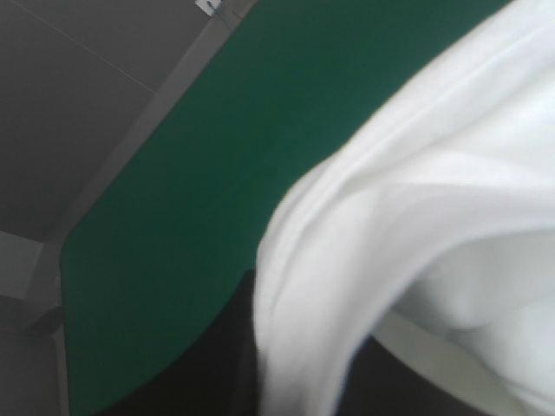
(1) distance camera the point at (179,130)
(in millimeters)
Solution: 493 mm from the camera.
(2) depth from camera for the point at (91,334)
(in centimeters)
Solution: 44.5 cm, roughly.
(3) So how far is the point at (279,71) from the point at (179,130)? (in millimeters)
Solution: That's roughly 144 mm.
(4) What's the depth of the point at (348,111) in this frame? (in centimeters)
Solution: Looks like 34.3 cm.
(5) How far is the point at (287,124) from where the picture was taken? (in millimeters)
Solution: Its depth is about 381 mm.
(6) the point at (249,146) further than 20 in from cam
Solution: No.
